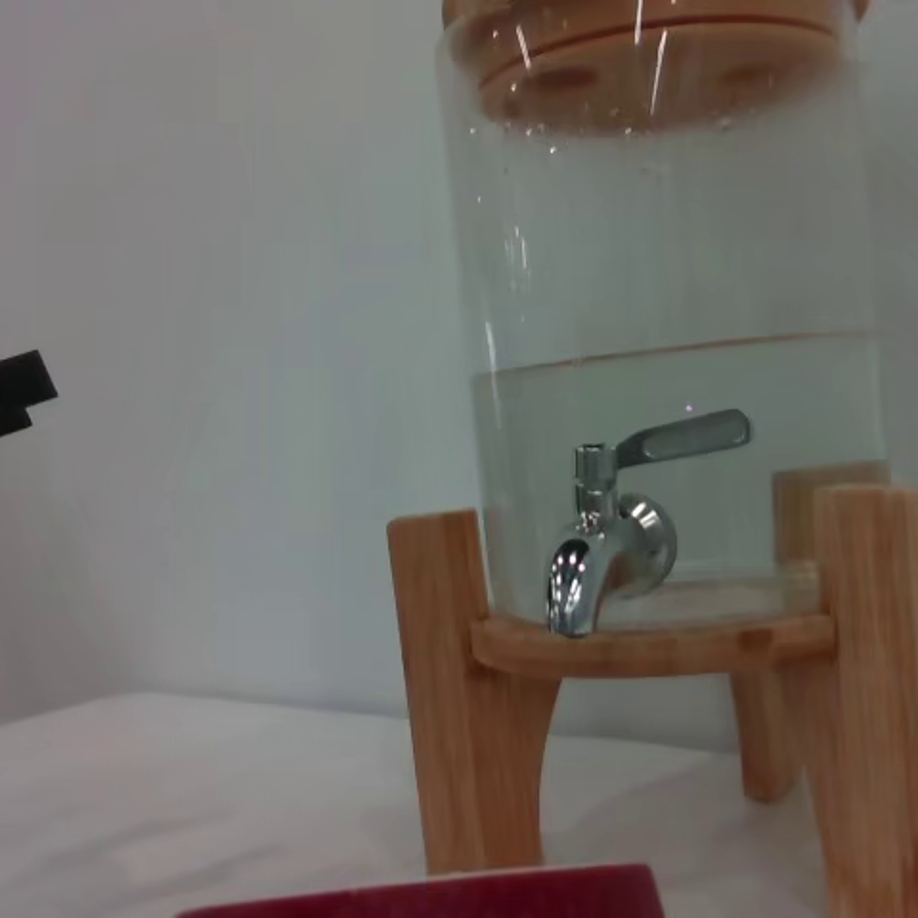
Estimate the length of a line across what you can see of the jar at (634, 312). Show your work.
Actual size ≈ 14.3 cm
Opposite edges: (467, 320), (870, 302)
Apparent size = √((870 - 467)² + (320 - 302)²) = 403 px
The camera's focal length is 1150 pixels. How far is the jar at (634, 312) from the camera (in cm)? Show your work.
Distance = focal length × actual size / apparent size = 1150 × 14.3 / 403 = 40.8 cm
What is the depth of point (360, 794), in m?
0.575
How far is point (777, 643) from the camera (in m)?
0.360
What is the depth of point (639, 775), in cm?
56.4
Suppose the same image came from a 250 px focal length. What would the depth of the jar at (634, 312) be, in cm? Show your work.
Distance = focal length × actual size / apparent size = 250 × 14.3 / 403 = 8.9 cm
